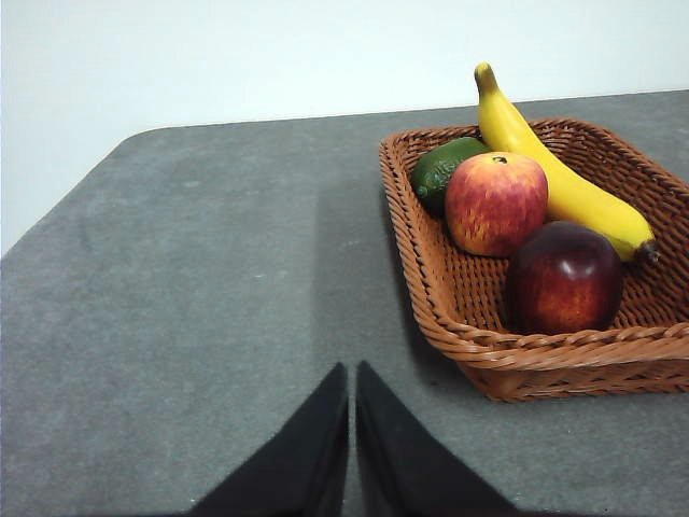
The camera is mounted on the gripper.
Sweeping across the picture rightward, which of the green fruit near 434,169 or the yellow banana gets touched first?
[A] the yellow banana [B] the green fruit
B
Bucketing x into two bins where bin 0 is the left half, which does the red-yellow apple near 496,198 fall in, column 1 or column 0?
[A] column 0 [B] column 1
B
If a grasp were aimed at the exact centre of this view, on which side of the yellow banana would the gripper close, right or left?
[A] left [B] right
A
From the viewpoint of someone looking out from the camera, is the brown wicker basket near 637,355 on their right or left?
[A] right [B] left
A
